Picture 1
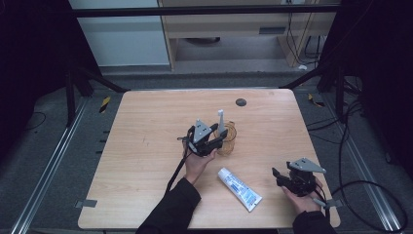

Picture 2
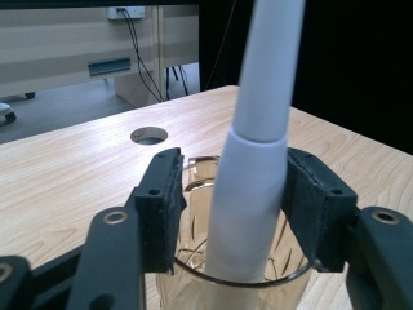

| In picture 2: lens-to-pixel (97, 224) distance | 6.5 cm. |
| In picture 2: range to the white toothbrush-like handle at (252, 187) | 8.5 cm. |
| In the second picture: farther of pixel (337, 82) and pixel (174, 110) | Pixel (337, 82). |
